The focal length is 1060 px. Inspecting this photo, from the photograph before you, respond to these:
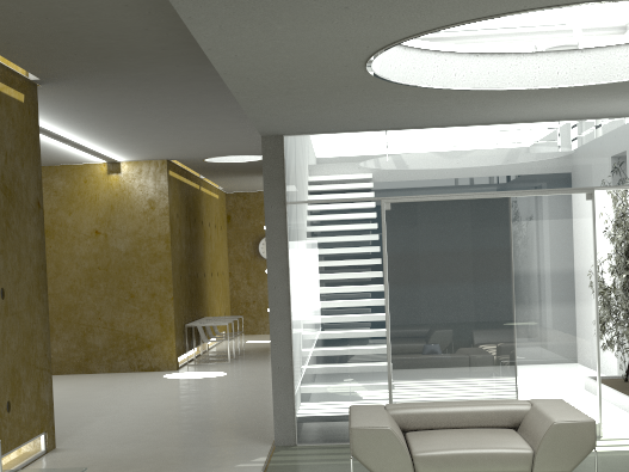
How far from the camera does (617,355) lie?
39.0 feet

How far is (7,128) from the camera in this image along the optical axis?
28.3ft

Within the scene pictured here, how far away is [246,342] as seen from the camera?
72.1 feet

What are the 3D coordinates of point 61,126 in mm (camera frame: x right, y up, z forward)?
(-2939, 1273, 12260)

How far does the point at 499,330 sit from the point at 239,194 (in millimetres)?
15747

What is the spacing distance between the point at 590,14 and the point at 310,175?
3.31 meters

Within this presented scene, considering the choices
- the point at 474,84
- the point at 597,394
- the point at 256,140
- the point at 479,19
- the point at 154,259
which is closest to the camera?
the point at 479,19

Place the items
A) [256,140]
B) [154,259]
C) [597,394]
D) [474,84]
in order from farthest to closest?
[154,259] > [256,140] > [597,394] > [474,84]

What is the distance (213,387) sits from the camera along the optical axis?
45.4 ft

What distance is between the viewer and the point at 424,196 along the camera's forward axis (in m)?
9.13

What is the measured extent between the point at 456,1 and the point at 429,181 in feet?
14.6

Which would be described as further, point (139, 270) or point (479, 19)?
point (139, 270)

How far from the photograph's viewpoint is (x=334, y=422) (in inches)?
361

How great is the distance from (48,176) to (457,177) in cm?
911

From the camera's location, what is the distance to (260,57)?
19.0 feet

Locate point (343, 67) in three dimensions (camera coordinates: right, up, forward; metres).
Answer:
(0.16, 0.97, 6.21)

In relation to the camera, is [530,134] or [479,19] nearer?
[479,19]

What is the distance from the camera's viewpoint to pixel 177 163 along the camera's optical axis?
689 inches

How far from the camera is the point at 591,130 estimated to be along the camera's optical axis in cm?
916

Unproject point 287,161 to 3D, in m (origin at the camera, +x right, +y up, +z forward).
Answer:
(-0.24, 0.64, 9.22)

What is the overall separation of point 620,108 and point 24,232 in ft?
16.4

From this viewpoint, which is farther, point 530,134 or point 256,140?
point 256,140

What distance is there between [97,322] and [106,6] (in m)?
10.1
